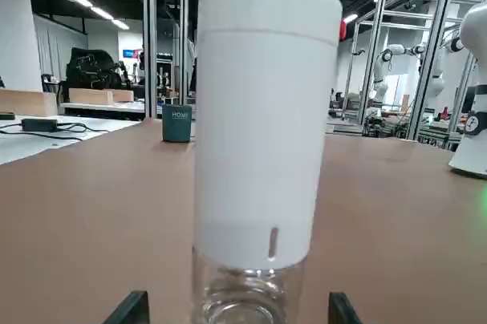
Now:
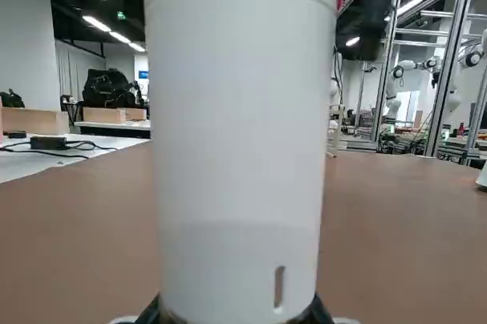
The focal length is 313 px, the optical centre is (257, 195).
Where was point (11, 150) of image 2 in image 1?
[4, 132]
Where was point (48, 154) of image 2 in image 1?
[41, 136]
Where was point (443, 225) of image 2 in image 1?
[413, 202]
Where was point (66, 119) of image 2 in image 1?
[54, 101]
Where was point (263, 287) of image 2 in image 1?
[254, 229]
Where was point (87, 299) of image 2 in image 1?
[104, 260]
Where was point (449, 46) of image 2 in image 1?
[433, 32]
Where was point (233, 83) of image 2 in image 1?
[235, 91]
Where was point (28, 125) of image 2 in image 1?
[15, 106]
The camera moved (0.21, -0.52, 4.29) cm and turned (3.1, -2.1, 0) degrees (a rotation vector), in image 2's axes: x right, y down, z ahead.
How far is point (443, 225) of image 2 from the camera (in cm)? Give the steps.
In image 1: (413, 202)
Lens distortion: small
With the camera's turn undone = (413, 202) rotated by (-3.1, 2.1, 0) degrees = (428, 219)
Disparity in x = 428 - 443 = -15 px
Pixels from centre = 428 - 257 = 171 px
Depth = (focal length × move right - pixels from centre × move ahead) / disparity = (313 × 0.21 - 171 × 4.29) / (-15) = (65.73 - 733.59) / (-15) = -667.86 / (-15) = 44.5 cm
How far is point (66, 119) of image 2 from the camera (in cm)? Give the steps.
In image 1: (54, 101)
Lens distortion: small
With the camera's turn undone = (54, 101) rotated by (-3.1, 2.1, 0) degrees = (73, 121)
Disparity in x = 73 - 66 = 7 px, too small to triangulate
Depth by eye ≈ 132.2 cm
